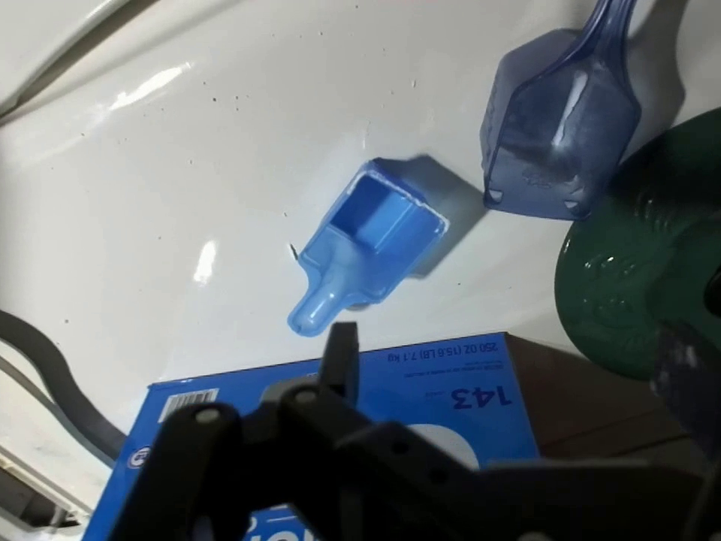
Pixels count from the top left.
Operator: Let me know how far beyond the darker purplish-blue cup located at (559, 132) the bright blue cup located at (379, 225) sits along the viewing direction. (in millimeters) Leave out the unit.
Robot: 109
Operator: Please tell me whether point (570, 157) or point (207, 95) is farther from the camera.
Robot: point (207, 95)
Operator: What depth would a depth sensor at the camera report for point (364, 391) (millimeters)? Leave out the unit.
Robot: 407
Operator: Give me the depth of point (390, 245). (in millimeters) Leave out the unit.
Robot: 371
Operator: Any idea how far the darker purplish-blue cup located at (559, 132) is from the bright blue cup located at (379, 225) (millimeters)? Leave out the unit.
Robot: 142
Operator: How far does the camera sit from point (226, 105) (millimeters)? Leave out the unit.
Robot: 332
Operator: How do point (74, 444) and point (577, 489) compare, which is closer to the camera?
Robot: point (577, 489)
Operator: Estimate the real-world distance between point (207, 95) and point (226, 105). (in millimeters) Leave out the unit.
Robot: 12
